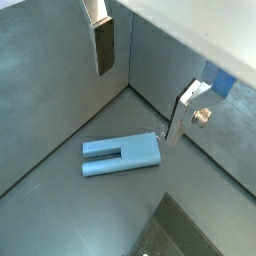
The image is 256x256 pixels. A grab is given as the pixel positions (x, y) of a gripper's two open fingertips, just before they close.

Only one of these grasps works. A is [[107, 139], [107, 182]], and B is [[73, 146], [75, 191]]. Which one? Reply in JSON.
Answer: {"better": "A", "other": "misses"}

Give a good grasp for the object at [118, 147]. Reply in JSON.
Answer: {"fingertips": [[119, 135], [119, 182]]}

